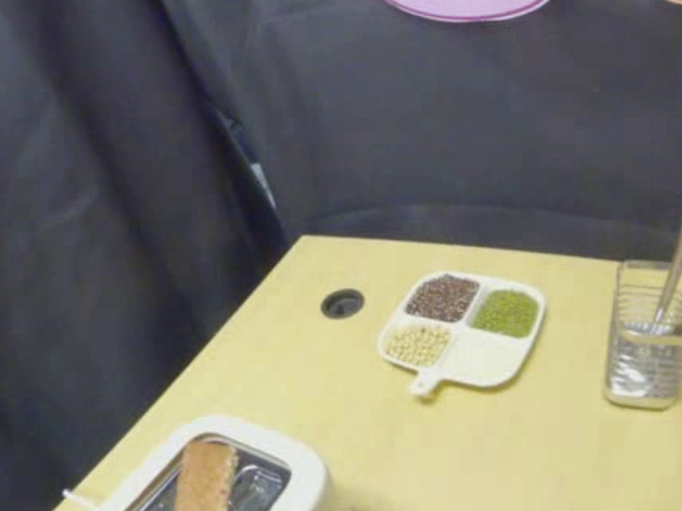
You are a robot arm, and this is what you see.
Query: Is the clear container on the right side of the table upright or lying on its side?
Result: Upright
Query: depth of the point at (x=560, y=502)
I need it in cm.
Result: approximately 36.2 centimetres
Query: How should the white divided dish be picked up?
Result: Keep it level and lift it gently so that the contents don't spill or mix.
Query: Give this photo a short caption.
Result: Divided dish and other items on a yellow table
